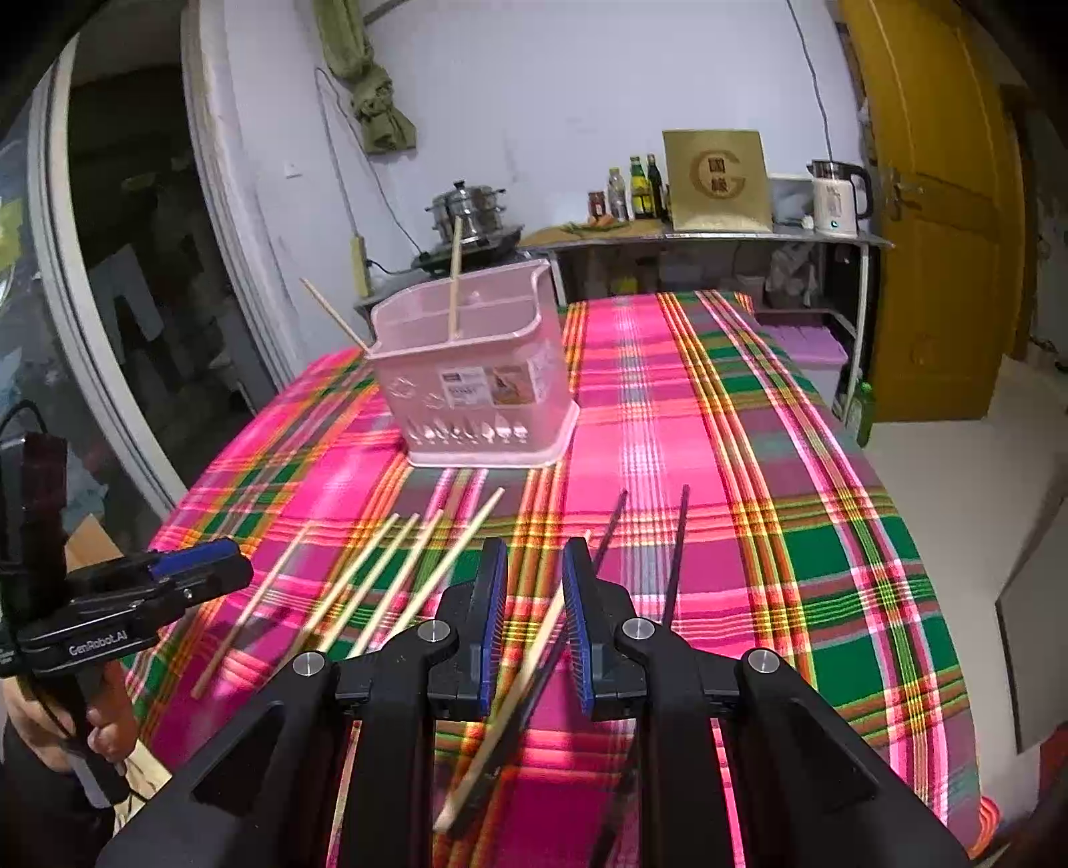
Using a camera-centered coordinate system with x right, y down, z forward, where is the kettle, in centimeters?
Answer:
88.4, -66.6, 77.8
